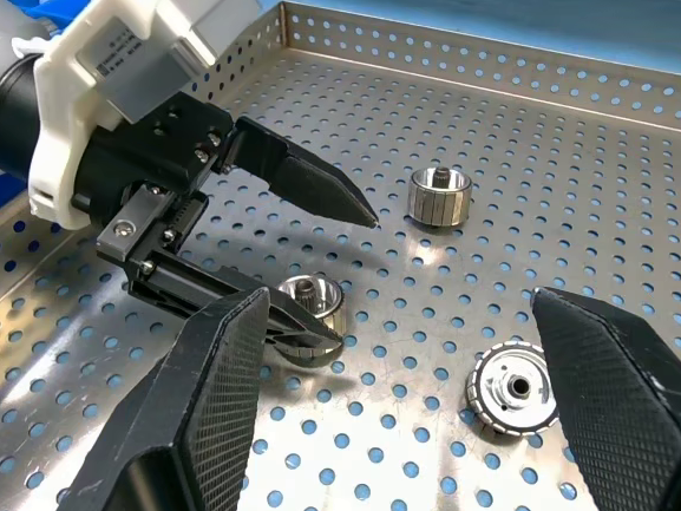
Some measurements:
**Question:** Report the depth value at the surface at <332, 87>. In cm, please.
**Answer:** The z-distance from the camera to the surface at <332, 87> is 39 centimetres.

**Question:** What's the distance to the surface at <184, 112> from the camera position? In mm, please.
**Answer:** The surface at <184, 112> has a depth from the camera of 174 millimetres.

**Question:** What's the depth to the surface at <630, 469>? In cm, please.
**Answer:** The range from the camera to the surface at <630, 469> is 7 centimetres.

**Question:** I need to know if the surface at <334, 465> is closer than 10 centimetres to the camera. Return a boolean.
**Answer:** false

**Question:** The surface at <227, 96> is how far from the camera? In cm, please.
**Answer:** The distance between the lens and the surface at <227, 96> is 38 centimetres.

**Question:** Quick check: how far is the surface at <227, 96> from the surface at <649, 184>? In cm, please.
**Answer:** As the crow flies, the surface at <227, 96> to the surface at <649, 184> is 32 centimetres.

